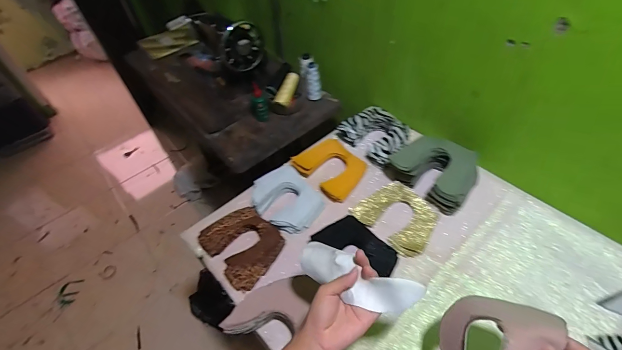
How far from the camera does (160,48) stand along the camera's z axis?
4.055 ft

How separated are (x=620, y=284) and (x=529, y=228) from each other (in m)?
0.155

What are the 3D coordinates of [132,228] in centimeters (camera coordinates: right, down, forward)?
(-94.2, 28.1, 168.0)

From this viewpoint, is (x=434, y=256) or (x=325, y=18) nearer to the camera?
(x=434, y=256)

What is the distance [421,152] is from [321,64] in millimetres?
511

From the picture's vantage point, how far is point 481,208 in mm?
676

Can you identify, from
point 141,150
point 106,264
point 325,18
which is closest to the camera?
point 325,18

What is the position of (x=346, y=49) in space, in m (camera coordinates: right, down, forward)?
(0.106, -0.370, 0.938)

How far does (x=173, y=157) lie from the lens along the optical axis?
2.146 m

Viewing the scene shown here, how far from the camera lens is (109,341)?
131.2 cm

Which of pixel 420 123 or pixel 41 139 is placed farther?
pixel 41 139

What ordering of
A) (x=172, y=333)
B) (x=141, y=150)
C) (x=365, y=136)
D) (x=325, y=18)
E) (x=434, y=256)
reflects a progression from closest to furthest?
(x=434, y=256), (x=365, y=136), (x=325, y=18), (x=172, y=333), (x=141, y=150)

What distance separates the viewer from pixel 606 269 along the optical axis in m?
0.570

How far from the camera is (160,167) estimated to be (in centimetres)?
197.7

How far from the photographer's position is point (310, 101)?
98.6 centimetres

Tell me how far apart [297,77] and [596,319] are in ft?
2.813

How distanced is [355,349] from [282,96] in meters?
0.685

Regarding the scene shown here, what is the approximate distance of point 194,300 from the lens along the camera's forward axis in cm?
133.0

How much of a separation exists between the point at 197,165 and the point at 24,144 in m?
1.410

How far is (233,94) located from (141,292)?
39.15 inches

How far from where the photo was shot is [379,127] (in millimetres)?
855

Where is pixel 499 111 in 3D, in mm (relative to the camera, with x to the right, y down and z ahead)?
(385, -130, 652)
